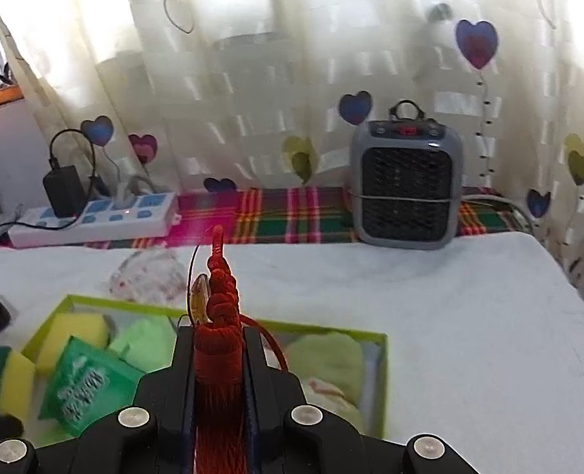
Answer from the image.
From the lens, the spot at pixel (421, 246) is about 41 cm away.
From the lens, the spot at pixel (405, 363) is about 29 cm away.
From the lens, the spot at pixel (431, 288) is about 36 cm away.
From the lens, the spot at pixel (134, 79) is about 48 cm away.
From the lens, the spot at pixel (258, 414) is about 8 cm away.
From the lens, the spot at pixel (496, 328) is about 31 cm away.
